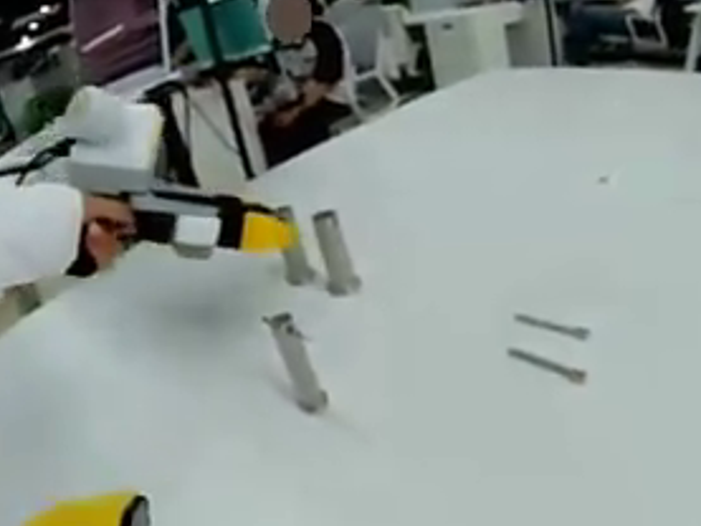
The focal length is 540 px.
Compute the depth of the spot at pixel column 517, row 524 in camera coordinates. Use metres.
~0.207 m
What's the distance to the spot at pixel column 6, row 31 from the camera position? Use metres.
~4.327 m
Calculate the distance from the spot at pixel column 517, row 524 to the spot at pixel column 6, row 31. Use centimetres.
~605.4 cm
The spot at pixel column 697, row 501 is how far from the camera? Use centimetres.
~18.2 cm
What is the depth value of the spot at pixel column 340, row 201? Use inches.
~23.9 in
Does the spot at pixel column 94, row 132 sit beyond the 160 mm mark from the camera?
Yes
